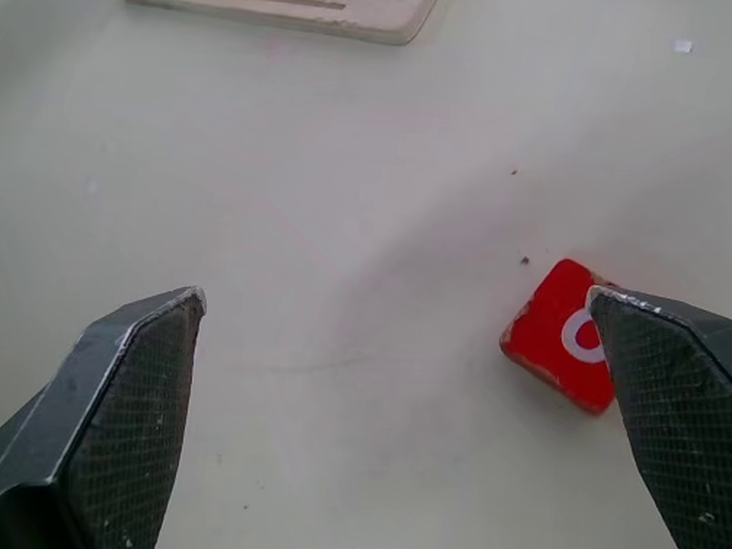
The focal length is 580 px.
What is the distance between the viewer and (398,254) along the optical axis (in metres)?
0.174

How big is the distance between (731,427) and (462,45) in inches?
6.64

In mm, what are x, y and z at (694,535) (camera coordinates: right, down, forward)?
(42, 33, 74)

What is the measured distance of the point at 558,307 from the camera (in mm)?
147

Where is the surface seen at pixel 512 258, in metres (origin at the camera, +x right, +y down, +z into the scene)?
(0.041, -0.005, 0.162)

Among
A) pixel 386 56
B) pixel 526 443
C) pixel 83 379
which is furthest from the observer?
pixel 386 56

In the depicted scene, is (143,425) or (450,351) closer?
(143,425)

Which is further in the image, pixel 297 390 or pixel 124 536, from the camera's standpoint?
pixel 297 390

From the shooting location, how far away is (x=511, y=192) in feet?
0.564

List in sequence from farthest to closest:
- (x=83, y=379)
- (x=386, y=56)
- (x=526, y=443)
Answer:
1. (x=386, y=56)
2. (x=526, y=443)
3. (x=83, y=379)

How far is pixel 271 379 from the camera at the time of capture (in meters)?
0.172

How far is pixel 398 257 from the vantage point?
17.4 cm

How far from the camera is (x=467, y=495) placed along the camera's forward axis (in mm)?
140

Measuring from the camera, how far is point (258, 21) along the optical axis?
0.242m

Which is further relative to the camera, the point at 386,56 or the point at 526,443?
the point at 386,56

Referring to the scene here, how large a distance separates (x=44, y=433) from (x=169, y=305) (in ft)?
0.093

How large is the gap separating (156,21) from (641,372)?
271 mm

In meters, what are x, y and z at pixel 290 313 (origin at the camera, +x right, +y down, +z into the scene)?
(-0.024, 0.012, 0.179)

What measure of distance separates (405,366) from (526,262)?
0.044m

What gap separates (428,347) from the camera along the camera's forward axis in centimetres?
15.9

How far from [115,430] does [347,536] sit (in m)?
0.098

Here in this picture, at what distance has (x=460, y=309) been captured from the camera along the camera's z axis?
0.160m
